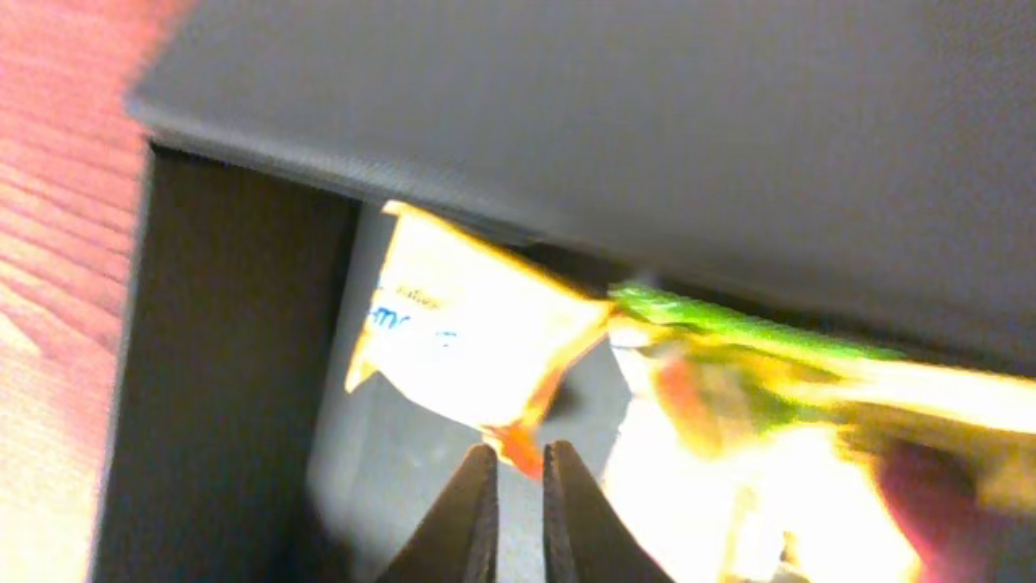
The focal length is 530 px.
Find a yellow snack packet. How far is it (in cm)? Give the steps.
Location: (476, 334)
Edges: (430, 409), (503, 252)
Size in pixels = sqrt((503 - 430)^2 + (409 - 252)^2) = 173 px
Real size ≈ 4.7 cm
Distance from the camera = focal length * real size / size in pixels = 530 * 4.7 / 173 = 14.4 cm
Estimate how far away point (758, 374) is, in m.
0.124
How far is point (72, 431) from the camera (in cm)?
22.6
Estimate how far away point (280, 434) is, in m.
0.178
